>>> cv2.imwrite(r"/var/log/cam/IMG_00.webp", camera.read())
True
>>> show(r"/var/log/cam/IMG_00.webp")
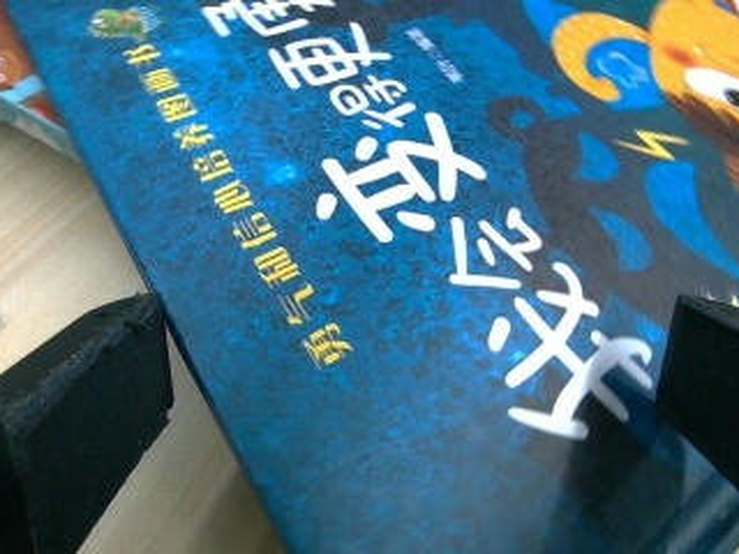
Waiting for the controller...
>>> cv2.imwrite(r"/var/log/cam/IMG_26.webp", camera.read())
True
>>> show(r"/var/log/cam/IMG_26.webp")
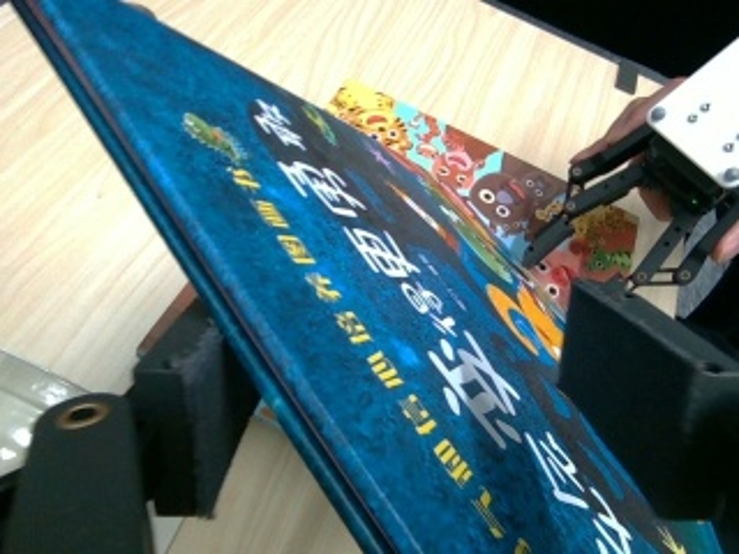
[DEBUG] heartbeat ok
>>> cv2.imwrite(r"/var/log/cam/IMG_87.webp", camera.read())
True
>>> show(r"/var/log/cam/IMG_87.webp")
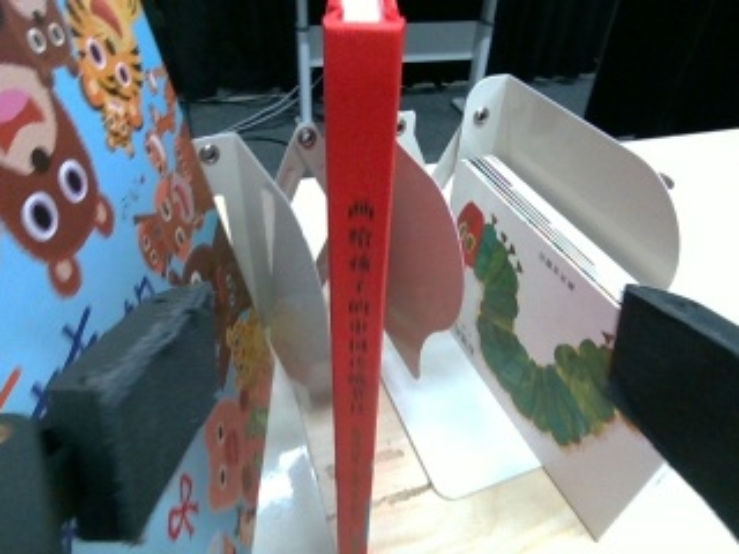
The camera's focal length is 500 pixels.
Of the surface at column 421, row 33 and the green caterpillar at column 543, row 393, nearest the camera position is the green caterpillar at column 543, row 393.
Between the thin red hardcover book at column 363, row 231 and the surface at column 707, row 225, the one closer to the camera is the thin red hardcover book at column 363, row 231.
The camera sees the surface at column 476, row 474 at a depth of 279 millimeters.
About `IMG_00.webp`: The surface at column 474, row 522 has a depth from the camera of 78 millimeters.
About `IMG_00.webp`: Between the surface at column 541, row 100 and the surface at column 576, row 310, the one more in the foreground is the surface at column 576, row 310.
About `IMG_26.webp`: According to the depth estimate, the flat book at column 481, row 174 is 378 millimeters from the camera.
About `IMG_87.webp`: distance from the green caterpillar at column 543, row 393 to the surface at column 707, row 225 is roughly 340 millimeters
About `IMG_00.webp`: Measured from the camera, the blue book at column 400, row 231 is 99 millimeters away.
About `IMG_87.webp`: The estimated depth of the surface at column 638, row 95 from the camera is 1590 millimeters.
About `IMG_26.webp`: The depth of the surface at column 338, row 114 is 381 millimeters.
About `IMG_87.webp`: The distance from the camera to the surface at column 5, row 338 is 107 millimeters.
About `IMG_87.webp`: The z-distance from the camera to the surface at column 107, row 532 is 64 millimeters.
